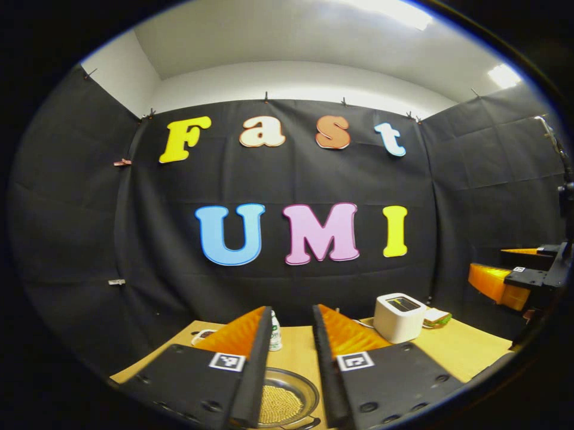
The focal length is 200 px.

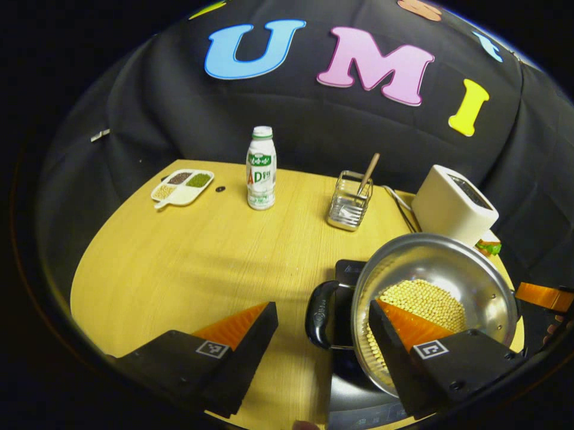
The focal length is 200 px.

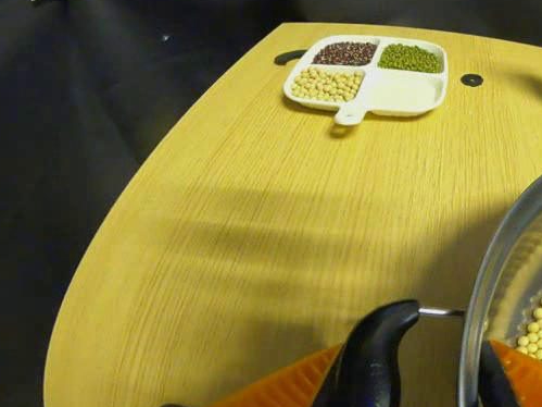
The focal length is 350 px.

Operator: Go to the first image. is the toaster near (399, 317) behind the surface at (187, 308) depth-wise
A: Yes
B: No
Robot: B
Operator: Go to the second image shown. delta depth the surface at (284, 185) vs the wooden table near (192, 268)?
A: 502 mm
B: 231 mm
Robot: B
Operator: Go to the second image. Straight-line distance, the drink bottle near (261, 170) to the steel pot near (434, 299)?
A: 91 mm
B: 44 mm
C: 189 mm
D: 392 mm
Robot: D
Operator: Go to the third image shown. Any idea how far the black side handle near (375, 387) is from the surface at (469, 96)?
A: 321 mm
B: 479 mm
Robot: A
